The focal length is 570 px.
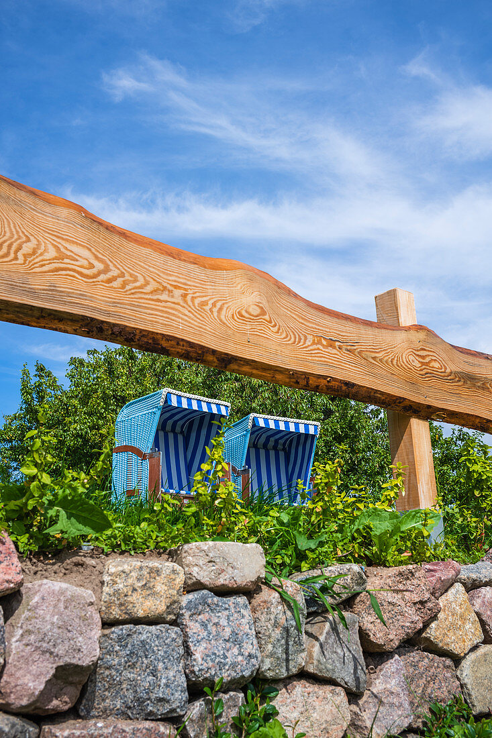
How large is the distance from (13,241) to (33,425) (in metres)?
16.3

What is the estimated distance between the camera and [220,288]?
9.37 ft

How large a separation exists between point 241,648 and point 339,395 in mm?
1478

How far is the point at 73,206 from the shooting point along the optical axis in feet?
8.27

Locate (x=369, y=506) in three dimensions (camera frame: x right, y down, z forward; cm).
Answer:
(70, 78, 325)

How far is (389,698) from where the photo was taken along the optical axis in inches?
109

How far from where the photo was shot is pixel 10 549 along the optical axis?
2.00m

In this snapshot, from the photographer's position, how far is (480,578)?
11.5ft

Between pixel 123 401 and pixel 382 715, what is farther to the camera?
pixel 123 401

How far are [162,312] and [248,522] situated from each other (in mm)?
1131

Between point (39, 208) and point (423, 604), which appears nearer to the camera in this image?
point (39, 208)

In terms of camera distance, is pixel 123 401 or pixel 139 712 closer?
pixel 139 712

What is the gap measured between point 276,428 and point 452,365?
3.45 m

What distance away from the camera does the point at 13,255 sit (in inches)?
89.2

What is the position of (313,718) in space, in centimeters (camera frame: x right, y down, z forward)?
(29, 151, 246)

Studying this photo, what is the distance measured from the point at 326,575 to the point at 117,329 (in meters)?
1.52

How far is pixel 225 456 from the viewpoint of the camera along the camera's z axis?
777cm

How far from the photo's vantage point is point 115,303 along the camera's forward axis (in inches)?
96.9

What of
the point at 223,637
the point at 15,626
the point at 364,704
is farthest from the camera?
the point at 364,704

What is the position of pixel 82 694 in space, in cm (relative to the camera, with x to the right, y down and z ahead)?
(-58, 115, 203)

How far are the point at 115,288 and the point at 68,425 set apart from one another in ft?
42.3

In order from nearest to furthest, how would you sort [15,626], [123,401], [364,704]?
[15,626] < [364,704] < [123,401]

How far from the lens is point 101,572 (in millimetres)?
2238
